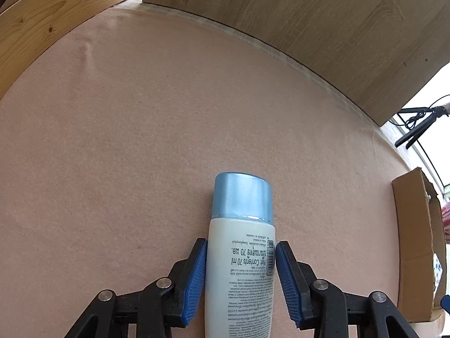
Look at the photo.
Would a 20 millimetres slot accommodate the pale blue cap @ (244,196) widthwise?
nope
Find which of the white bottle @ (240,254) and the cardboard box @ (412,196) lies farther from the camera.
the cardboard box
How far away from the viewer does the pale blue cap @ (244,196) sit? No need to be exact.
11 centimetres
